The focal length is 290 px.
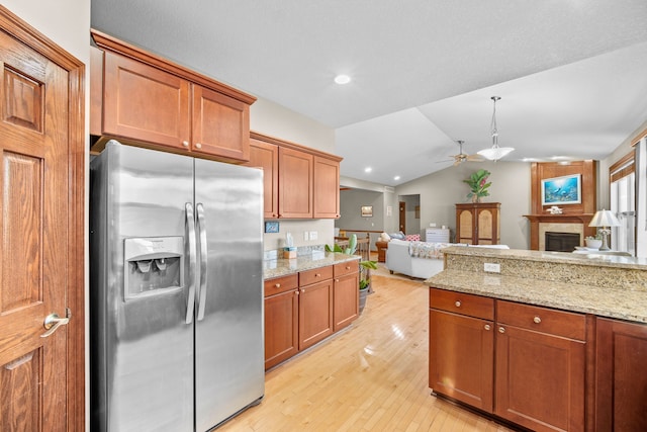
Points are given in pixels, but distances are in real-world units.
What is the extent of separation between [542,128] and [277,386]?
588 cm

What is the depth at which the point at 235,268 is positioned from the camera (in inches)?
74.9

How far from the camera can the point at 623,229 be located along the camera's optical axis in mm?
5176

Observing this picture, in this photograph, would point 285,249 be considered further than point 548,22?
Yes

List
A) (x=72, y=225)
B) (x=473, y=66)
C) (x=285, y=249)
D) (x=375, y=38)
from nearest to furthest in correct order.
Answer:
1. (x=72, y=225)
2. (x=375, y=38)
3. (x=473, y=66)
4. (x=285, y=249)

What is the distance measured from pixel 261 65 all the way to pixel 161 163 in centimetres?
128

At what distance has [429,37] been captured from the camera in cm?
196

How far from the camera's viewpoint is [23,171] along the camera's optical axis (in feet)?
3.79

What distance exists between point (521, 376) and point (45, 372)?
249 centimetres

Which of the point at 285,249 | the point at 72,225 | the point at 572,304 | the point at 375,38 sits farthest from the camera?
the point at 285,249

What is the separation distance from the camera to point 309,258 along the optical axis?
130 inches

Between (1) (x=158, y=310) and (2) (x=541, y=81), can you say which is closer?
(1) (x=158, y=310)

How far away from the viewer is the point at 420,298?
15.6ft

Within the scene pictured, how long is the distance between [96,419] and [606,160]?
924 cm

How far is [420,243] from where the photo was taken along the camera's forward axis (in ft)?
20.1

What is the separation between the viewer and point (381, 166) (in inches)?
330

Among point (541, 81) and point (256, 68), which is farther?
point (541, 81)

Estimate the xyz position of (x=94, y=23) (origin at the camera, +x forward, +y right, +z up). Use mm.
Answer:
(1893, -1514, 1270)

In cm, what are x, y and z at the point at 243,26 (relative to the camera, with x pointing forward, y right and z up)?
(185, -52, 123)

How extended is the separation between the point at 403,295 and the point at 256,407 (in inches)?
135

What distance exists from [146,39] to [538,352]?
129 inches

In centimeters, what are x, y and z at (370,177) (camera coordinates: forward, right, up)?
(927, 152, 124)

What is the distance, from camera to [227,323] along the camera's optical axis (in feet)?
6.15
